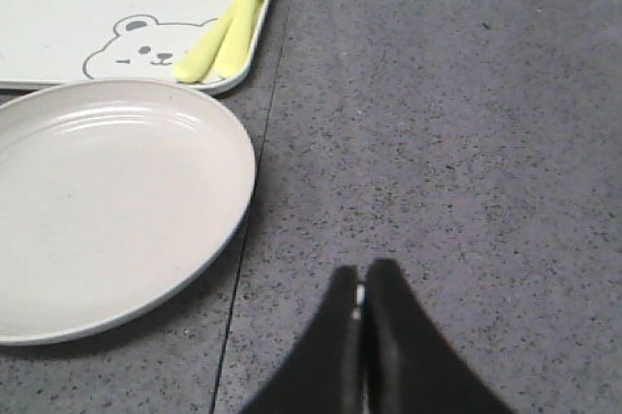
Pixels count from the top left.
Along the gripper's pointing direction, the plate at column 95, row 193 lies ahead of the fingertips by 0.26 meters.
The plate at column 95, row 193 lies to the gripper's left.
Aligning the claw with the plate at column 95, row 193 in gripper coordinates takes 0.17 meters to the left and 0.10 meters down.
